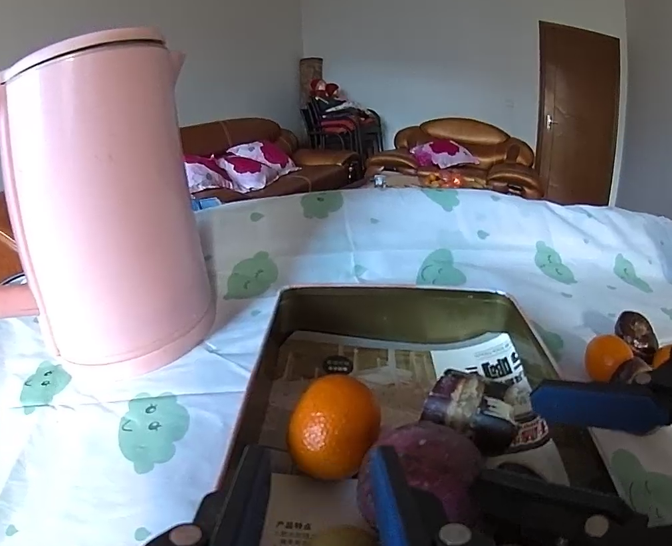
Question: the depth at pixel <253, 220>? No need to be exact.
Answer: roughly 398 mm

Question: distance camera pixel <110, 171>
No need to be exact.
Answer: roughly 210 mm

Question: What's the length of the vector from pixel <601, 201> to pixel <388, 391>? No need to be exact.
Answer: roughly 4541 mm

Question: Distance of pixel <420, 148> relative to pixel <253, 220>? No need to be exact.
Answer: roughly 3403 mm

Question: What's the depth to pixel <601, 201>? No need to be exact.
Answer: roughly 3668 mm

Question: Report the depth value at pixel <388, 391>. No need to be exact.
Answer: roughly 229 mm

